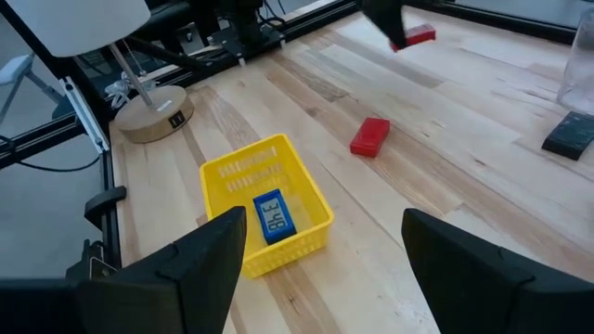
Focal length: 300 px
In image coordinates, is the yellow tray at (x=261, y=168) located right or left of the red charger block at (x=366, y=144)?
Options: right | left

left

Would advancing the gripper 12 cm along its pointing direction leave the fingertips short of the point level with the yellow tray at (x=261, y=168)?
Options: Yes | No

Yes

